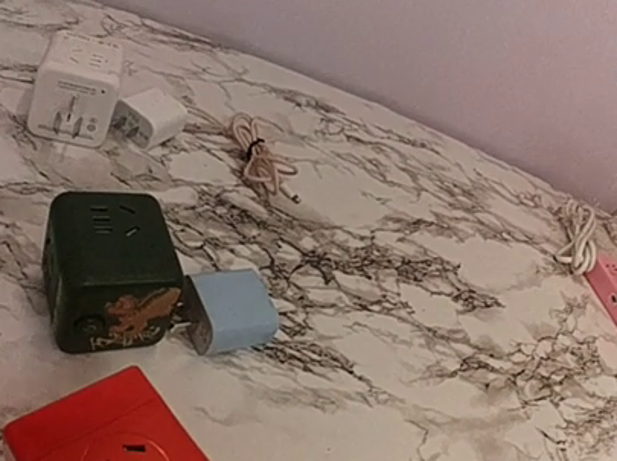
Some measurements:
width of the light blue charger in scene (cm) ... 5
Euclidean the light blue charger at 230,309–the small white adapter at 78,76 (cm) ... 18
